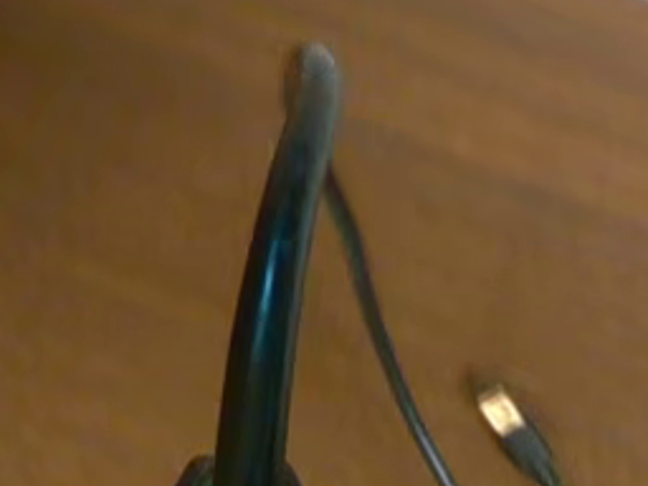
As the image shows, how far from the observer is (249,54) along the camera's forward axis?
0.421 m

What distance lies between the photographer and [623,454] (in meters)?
0.359

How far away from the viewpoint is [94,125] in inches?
15.33

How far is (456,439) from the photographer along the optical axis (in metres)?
0.351

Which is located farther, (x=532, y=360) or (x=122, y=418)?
(x=532, y=360)

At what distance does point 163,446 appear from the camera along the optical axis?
1.081 feet

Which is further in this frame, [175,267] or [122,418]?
[175,267]

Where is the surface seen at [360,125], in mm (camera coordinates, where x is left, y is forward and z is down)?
(-18, 411, -59)

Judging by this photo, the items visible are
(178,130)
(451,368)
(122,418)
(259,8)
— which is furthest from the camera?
(259,8)

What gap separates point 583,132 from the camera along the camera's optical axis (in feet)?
1.407

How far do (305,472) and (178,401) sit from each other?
59mm

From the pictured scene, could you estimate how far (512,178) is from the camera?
1.348 feet

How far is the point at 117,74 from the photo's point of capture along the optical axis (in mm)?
404

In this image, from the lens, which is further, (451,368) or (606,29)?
(606,29)

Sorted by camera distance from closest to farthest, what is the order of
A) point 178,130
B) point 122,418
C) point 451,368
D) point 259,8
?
point 122,418 < point 451,368 < point 178,130 < point 259,8

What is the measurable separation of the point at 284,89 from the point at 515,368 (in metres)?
0.173

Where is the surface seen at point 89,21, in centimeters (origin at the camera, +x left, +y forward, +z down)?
(12.2, 41.5, -11.5)

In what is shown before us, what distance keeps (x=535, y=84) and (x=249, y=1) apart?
0.517 ft

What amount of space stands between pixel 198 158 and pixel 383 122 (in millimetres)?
95

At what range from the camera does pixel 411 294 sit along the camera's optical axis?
0.376m

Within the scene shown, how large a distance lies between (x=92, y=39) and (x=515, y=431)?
0.905 ft

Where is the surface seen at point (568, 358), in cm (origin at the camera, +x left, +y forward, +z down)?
(-10.7, 37.4, 5.0)

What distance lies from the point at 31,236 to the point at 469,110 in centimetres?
22.5
